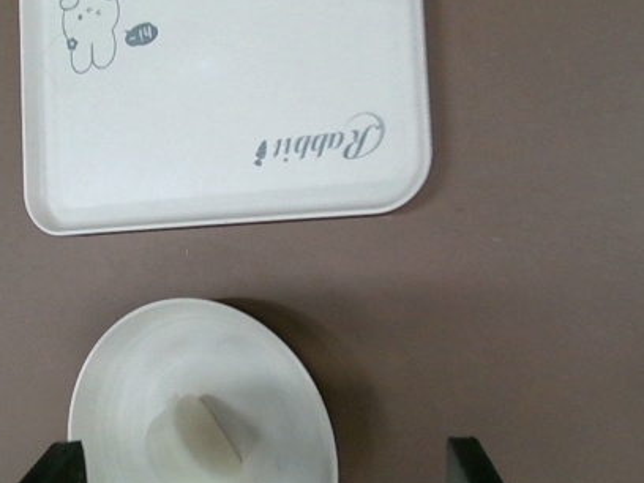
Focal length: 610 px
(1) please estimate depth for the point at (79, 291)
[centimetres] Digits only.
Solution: 44.6
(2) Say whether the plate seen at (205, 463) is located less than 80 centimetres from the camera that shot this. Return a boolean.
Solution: true
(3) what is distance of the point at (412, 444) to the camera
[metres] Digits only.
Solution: 0.362
